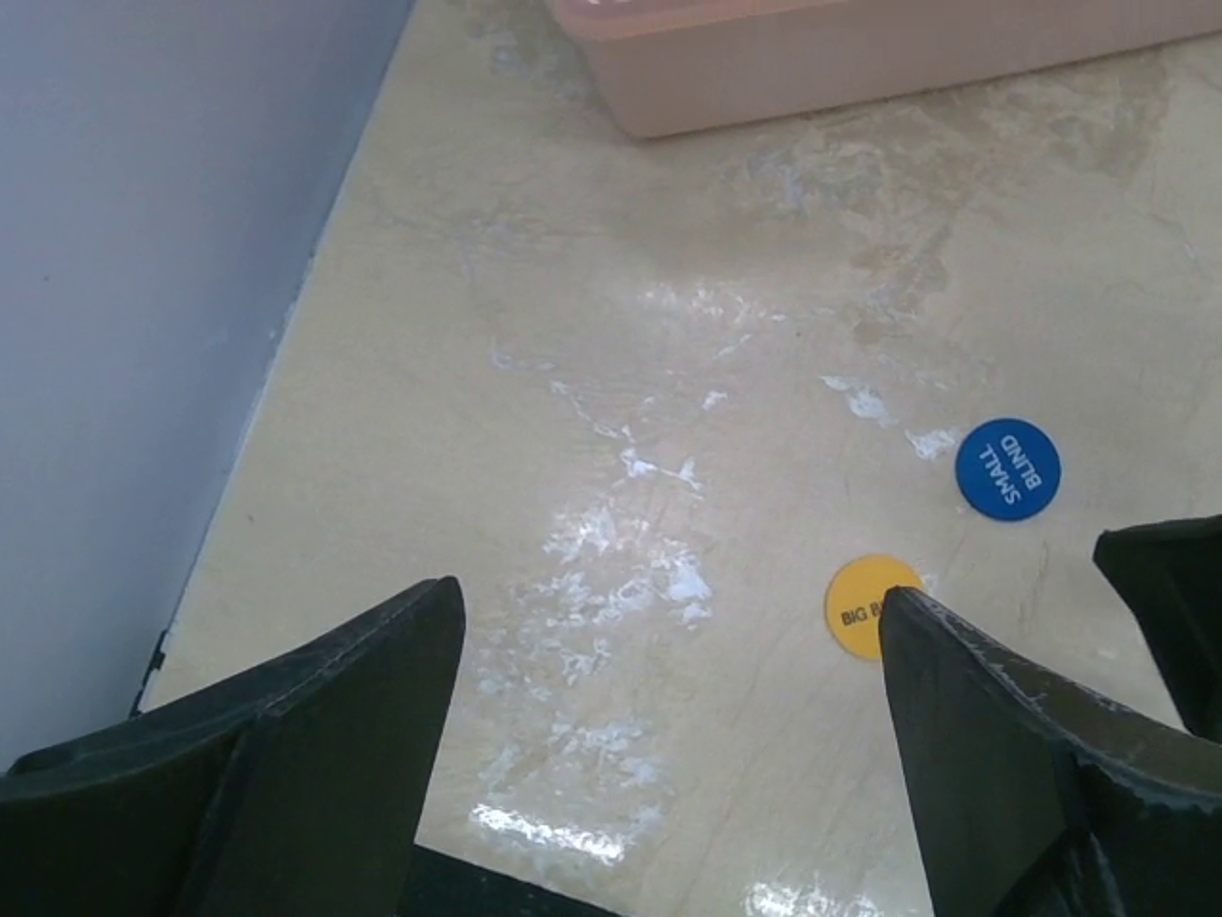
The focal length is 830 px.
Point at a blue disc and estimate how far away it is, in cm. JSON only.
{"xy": [1007, 463], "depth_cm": 39.0}
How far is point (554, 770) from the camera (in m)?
0.38
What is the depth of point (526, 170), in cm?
42.5
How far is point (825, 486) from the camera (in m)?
0.40
